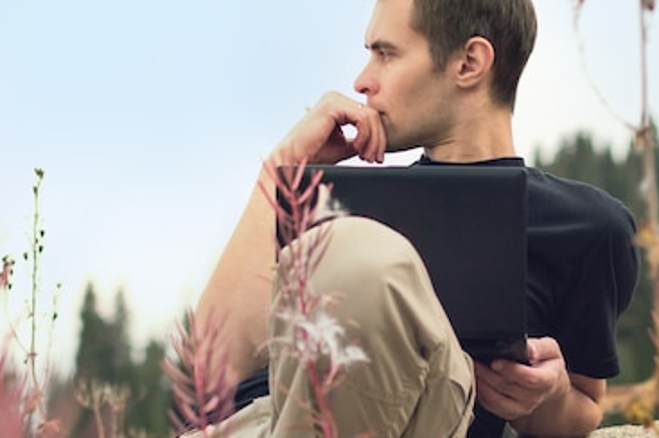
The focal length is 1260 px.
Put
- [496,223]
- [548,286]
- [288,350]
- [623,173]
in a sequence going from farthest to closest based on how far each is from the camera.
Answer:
1. [623,173]
2. [548,286]
3. [496,223]
4. [288,350]

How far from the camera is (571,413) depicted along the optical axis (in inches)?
138

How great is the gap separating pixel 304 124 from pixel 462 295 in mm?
1045

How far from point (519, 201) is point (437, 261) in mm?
194

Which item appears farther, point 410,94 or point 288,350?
point 410,94

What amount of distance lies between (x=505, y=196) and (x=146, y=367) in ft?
80.7

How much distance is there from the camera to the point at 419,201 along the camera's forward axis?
2460 millimetres

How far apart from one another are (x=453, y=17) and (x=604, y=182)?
2908 cm

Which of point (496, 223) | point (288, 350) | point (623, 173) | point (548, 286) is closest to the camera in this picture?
point (288, 350)

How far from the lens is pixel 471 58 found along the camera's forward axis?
3.68 m

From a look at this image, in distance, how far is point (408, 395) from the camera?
7.15 feet

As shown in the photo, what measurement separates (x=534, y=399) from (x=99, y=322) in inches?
1032

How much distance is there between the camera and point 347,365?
210cm

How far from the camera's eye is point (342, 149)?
3435 mm

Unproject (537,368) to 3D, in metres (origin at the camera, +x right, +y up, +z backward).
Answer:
(0.44, -0.32, -2.73)

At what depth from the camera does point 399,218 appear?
2465mm

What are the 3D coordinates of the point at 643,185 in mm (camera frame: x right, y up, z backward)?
(356, 38, -1443)

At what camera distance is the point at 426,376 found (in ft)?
7.22

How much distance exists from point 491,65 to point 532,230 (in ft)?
2.13

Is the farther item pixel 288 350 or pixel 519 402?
pixel 519 402

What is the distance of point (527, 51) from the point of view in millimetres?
3854

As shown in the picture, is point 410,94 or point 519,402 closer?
point 519,402

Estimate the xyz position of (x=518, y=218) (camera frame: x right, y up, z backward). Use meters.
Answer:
(0.36, 0.00, -2.42)
